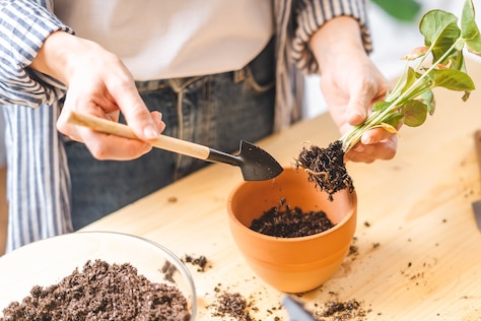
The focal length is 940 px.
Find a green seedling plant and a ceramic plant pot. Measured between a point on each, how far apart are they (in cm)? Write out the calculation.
Green seedling plant: at (405, 93), depth ≈ 93.3 cm
Ceramic plant pot: at (291, 251), depth ≈ 90.4 cm
Difference in the image plane ≈ 19.0 cm
Depth difference = 93.3 − 90.4 = 2.9 cm
Total distance = √(difference in the image plane² + depth difference²) = √(19.0² + 2.9²) = 19.2 cm
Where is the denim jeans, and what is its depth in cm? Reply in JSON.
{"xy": [183, 120], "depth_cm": 114.6}
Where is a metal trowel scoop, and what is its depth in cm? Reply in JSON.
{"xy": [245, 156], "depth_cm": 94.9}
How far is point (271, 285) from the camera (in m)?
0.969
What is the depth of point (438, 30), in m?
0.927
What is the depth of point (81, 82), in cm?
87.7
